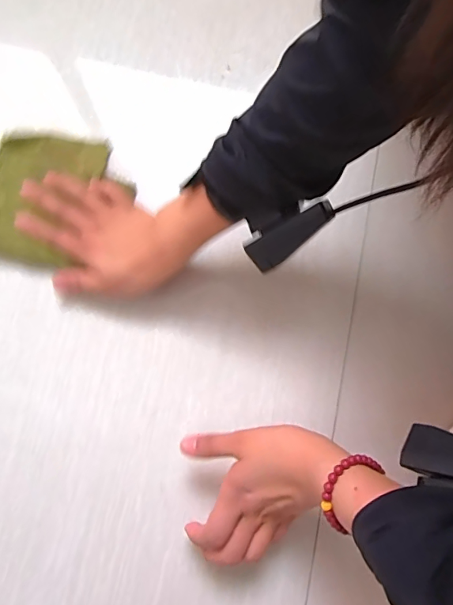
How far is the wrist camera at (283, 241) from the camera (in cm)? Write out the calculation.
Opposite edges: (251, 260), (331, 205)
Physical size ≈ 7.4 cm
Apparent size = √((331 - 251)² + (260 - 205)²) = 97 px
Focal length ≈ 440 px
Distance = focal length × physical size / apparent size = 440 × 7.4 / 97 = 33.6 cm
